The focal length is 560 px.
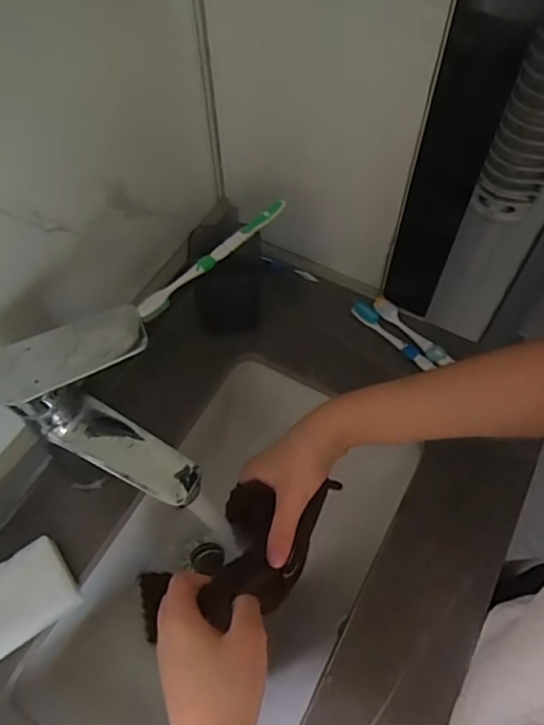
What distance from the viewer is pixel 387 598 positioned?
44.1 cm

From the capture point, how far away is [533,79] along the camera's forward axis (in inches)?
30.09

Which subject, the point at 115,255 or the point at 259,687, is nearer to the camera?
the point at 259,687

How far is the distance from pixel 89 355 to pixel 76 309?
130 millimetres

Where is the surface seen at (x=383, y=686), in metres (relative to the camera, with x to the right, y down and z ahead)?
(0.081, 0.237, 0.407)

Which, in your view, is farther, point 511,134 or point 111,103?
point 511,134

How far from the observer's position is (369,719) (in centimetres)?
40.3

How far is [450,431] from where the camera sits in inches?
15.46

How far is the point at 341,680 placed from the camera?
41.2 centimetres

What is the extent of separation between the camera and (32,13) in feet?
1.63

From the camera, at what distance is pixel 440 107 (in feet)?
2.13

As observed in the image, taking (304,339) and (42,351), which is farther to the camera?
(304,339)

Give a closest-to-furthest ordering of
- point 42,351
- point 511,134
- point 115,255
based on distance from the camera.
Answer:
1. point 42,351
2. point 115,255
3. point 511,134

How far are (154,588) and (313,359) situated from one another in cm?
28.3

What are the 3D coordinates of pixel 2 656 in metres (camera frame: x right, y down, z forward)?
(-0.200, 0.219, 0.414)

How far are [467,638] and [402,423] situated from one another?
0.591ft

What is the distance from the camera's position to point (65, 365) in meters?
0.35

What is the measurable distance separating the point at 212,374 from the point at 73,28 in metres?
0.34

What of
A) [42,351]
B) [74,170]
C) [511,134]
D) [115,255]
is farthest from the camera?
[511,134]

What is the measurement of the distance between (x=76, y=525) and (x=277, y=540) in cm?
18.9

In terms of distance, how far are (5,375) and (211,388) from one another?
245mm

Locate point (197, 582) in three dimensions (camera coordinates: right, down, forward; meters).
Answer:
(-0.048, 0.142, 0.360)

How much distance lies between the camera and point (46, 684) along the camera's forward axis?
1.515 feet
